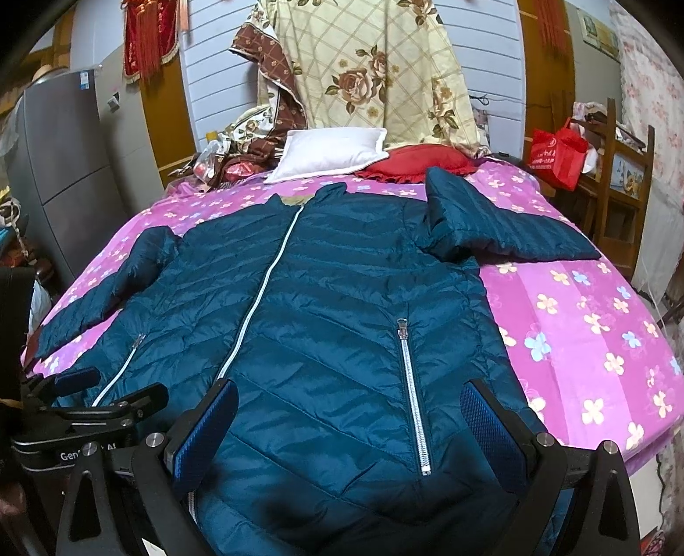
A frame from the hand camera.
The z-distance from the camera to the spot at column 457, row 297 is 11 in.
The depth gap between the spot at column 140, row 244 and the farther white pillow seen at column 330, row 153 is 18 in.
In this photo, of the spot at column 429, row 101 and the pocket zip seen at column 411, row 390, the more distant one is the spot at column 429, row 101.
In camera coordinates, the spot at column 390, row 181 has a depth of 30 in.
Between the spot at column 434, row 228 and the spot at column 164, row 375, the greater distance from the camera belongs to the spot at column 434, row 228.
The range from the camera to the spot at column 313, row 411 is 8 in.
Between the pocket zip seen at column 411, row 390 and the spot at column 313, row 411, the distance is 3 in.
